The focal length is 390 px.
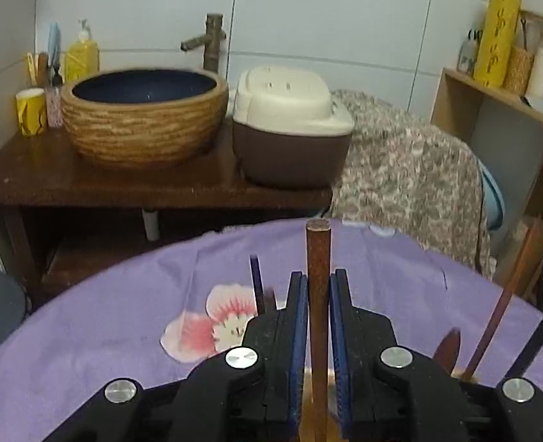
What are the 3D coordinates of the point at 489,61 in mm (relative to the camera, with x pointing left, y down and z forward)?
(-616, -450, 924)

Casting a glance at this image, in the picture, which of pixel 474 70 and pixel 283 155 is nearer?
pixel 283 155

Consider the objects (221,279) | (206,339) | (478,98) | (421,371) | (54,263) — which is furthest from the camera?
(478,98)

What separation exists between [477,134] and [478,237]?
0.528 metres

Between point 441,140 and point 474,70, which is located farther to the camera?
point 474,70

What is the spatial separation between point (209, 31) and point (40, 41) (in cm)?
52.0

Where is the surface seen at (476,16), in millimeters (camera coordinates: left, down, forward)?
(-669, -669, 1037)

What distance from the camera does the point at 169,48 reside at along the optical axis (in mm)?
994

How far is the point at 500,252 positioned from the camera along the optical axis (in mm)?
1088

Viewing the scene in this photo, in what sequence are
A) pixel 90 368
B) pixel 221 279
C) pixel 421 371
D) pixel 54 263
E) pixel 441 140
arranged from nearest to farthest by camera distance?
pixel 421 371 → pixel 90 368 → pixel 221 279 → pixel 441 140 → pixel 54 263

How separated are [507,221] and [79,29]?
1.419 meters

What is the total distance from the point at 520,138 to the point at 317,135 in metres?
0.787

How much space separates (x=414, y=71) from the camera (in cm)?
112.8

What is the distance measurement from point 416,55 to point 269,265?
0.928 meters

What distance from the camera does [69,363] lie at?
1.194ft

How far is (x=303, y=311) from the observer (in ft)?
0.340

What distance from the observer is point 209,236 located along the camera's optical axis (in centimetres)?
53.8

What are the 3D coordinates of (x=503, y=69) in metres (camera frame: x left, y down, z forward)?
(-0.662, -0.429, 0.924)

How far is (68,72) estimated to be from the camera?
907 millimetres

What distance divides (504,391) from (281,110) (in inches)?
24.48

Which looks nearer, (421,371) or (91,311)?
(421,371)

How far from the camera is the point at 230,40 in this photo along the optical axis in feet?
3.305

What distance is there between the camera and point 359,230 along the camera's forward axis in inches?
23.80
